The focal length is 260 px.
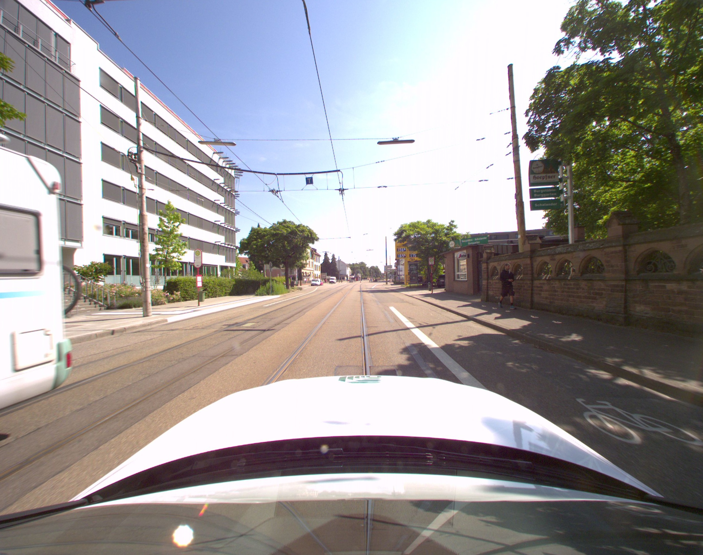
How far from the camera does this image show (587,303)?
767 centimetres

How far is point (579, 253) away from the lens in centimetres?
794

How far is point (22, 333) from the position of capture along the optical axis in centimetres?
257

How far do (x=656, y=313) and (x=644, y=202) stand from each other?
20.8 feet

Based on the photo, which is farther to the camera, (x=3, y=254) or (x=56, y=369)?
(x=56, y=369)

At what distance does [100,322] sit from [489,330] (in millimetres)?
8512

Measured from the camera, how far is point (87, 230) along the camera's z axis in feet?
10.7

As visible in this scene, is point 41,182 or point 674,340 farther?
point 674,340

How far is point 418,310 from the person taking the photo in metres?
12.5

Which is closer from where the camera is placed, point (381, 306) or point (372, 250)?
point (381, 306)

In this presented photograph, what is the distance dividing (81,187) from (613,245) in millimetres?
10505

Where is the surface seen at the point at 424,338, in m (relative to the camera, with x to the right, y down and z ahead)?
(1.71, 1.56, 6.67)

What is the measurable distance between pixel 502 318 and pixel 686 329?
398cm

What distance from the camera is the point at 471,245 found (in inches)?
698

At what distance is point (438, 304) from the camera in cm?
1408

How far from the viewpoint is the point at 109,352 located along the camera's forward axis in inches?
135

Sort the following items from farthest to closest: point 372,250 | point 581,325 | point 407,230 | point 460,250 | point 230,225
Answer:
point 372,250 → point 230,225 → point 407,230 → point 460,250 → point 581,325

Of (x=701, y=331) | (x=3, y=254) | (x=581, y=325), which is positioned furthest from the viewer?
(x=581, y=325)

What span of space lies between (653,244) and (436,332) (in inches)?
205

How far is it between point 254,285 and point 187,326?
24.0 m

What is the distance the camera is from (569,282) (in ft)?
27.3

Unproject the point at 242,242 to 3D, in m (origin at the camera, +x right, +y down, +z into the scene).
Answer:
(-14.61, -4.28, 33.60)

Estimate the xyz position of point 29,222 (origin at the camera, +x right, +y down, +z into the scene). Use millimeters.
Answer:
(-3314, -537, 2665)
